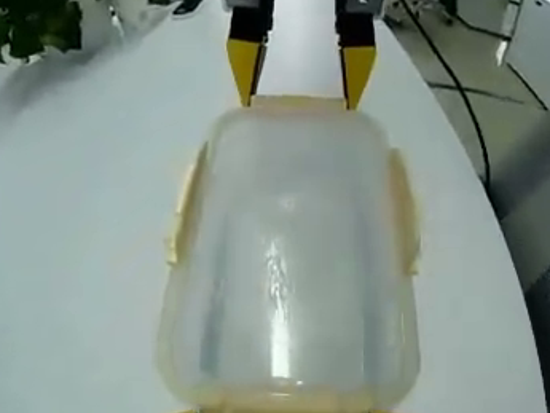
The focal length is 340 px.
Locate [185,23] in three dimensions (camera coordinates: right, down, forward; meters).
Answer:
(-0.176, -0.363, 0.576)

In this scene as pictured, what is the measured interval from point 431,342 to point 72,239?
297mm

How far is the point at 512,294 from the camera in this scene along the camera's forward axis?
0.20m

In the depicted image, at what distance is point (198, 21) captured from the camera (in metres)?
0.57

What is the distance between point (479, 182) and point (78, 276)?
0.36 m

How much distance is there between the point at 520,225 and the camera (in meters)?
0.25

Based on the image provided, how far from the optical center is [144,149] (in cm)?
32.7

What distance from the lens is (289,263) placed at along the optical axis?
202 mm

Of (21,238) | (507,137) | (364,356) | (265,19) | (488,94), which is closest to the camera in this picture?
(364,356)

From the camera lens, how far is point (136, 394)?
178 mm

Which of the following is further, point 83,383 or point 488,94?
point 488,94

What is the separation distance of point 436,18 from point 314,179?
355.0cm

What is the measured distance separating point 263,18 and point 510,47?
9.720 feet

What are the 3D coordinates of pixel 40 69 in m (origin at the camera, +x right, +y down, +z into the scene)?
(-0.522, -0.328, 0.577)

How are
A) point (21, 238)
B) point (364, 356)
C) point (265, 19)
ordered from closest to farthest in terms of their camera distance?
point (364, 356), point (265, 19), point (21, 238)

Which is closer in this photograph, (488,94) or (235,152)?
(235,152)

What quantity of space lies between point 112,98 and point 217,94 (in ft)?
0.52

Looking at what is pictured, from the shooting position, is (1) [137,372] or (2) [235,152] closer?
(1) [137,372]

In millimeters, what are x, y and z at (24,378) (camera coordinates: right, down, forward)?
(-199, 122, 183)

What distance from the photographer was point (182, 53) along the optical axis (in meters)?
0.47

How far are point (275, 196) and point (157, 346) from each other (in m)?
0.13

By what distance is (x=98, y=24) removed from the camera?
1.635 ft

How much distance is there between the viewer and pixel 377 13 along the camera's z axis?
0.18 metres
